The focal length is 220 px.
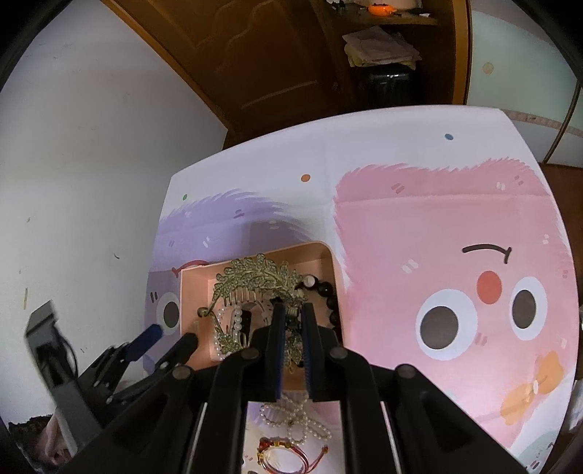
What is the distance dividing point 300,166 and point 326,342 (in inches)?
9.65

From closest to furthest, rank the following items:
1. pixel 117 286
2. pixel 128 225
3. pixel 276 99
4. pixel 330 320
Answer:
pixel 330 320 → pixel 117 286 → pixel 128 225 → pixel 276 99

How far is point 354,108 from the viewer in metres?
1.121

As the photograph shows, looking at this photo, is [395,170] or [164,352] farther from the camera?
[164,352]

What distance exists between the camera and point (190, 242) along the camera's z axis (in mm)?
317

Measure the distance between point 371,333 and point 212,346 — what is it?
183 millimetres

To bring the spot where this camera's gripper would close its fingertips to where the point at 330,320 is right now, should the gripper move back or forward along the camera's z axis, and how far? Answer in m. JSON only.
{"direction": "forward", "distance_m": 0.070}

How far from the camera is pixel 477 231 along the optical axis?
0.174 meters

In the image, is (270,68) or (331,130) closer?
(331,130)

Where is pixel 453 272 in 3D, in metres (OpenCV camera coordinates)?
(0.157, 0.021, 0.175)

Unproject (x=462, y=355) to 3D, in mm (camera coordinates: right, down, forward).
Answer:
(161, 98, 147)

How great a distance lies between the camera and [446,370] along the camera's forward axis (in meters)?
0.149

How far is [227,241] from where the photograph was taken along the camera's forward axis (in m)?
0.287

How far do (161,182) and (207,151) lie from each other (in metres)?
0.445

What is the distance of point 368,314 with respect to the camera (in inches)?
7.76

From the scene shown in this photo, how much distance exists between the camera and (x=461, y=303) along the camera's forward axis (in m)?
0.164

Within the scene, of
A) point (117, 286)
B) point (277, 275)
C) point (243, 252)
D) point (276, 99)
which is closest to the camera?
point (277, 275)

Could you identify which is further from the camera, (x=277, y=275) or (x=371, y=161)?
(x=371, y=161)

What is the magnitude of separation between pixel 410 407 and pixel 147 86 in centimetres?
133.0

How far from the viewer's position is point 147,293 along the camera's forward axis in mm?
329

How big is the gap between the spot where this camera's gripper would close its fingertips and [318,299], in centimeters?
9.1

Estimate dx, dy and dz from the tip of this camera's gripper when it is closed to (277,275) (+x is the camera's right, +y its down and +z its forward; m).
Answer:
(-0.010, -0.021, 0.012)

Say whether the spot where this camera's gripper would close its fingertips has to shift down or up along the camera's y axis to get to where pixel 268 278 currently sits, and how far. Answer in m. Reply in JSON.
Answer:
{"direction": "up", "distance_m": 0.019}

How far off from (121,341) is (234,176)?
2.467 feet

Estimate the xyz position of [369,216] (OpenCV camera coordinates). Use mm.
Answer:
(83, -37, 226)

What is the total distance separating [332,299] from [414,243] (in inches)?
3.92

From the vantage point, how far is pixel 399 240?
20.7 cm
